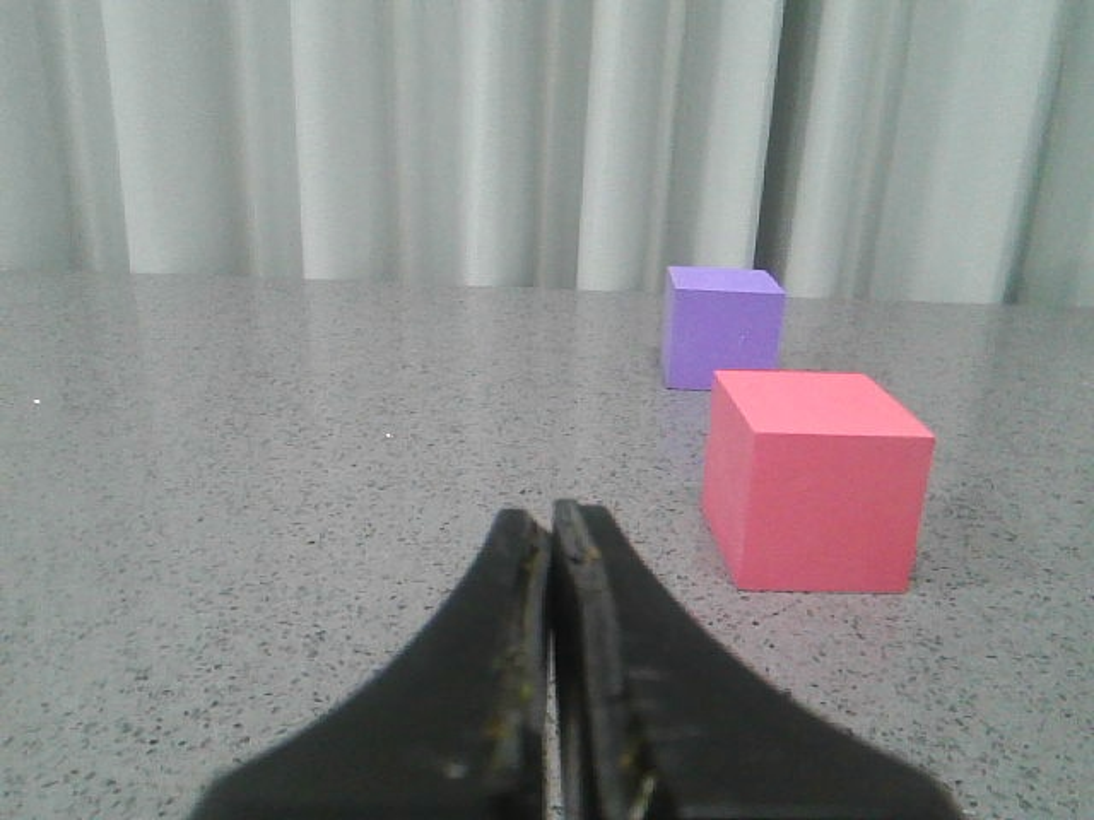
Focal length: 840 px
### How wide does the red cube at (x=817, y=460) measure (inches)? Roughly is fine. Format: JSON
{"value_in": 3}

